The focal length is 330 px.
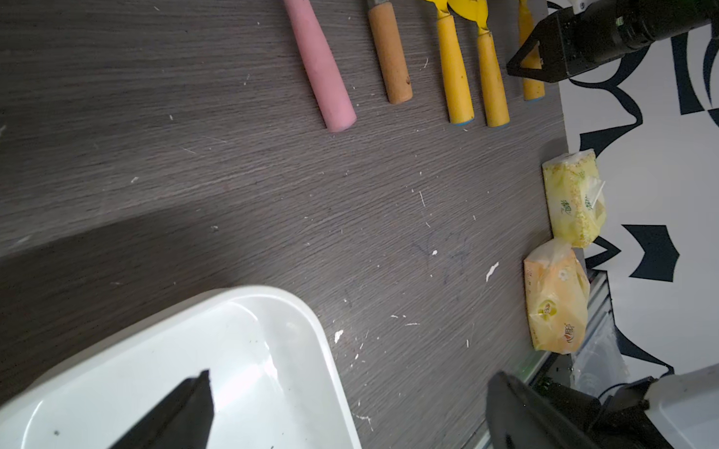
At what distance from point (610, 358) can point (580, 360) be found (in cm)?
14.5

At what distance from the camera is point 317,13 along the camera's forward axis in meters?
0.27

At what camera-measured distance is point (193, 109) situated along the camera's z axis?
0.21 m

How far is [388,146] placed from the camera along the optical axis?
1.046ft

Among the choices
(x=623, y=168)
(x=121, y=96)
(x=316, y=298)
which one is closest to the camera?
(x=121, y=96)

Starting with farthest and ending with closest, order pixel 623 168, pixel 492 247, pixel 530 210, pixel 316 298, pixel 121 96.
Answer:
pixel 623 168, pixel 530 210, pixel 492 247, pixel 316 298, pixel 121 96

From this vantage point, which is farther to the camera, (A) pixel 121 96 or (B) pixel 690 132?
(B) pixel 690 132

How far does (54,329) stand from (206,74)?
164mm

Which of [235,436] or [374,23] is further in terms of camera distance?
[374,23]

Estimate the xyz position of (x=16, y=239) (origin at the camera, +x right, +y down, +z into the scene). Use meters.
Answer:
(-0.172, 0.007, 0.154)

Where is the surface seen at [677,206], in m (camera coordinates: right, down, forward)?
(0.514, -0.027, 0.561)

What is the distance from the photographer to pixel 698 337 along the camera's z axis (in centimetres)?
60.7

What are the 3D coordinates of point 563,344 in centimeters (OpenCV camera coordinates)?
(28.2, 15.6, 47.6)

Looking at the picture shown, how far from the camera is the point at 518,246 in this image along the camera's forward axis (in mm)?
473

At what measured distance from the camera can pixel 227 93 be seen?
220 mm

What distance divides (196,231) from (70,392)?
100 mm

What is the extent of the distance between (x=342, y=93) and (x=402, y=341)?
223 millimetres

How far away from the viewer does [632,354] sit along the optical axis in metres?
0.69

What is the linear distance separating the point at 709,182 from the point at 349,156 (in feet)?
1.93

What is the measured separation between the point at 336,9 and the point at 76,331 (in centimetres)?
29.0

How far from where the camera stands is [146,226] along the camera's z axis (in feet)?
0.62

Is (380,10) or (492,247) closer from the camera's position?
(380,10)

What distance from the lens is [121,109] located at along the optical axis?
0.18 m
